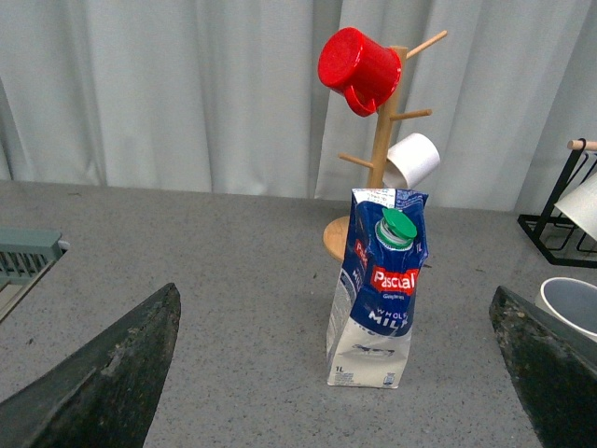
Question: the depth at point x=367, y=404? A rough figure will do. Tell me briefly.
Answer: Point x=367, y=404 appears at a camera distance of 37 centimeters.

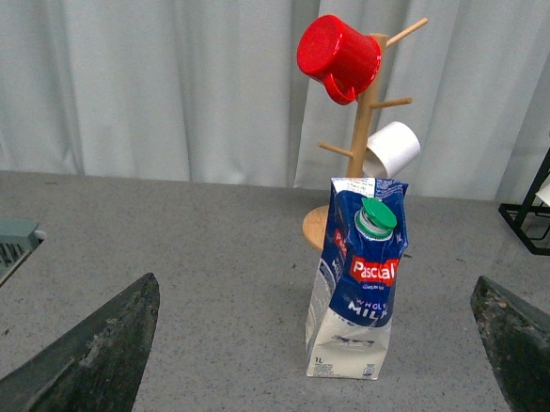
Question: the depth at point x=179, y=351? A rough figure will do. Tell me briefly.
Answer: Point x=179, y=351 appears at a camera distance of 40 centimeters.

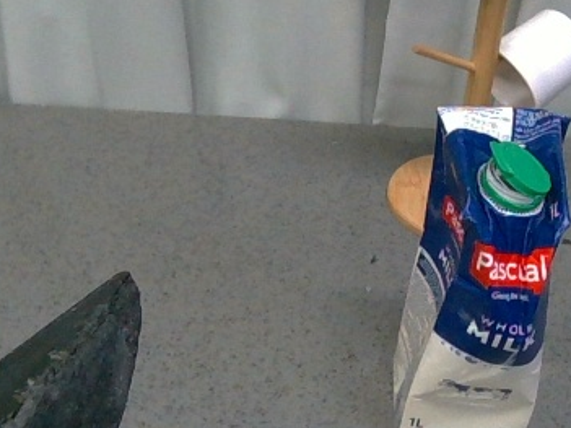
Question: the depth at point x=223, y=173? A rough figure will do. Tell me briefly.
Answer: Point x=223, y=173 appears at a camera distance of 63 centimeters.

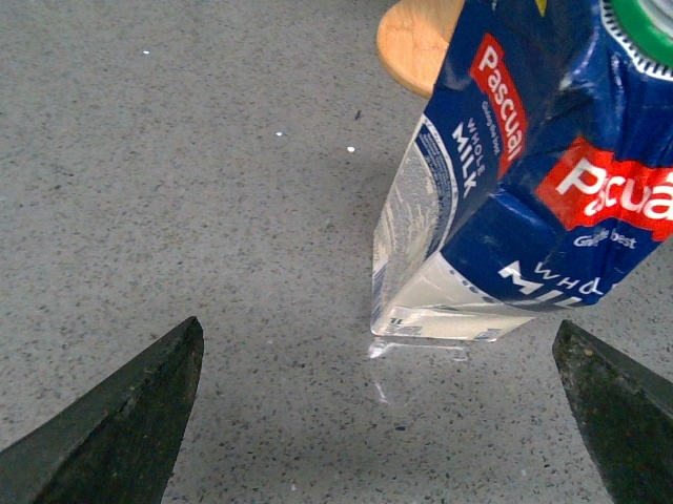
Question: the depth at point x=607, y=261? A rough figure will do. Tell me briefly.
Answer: Point x=607, y=261 appears at a camera distance of 11 centimeters.

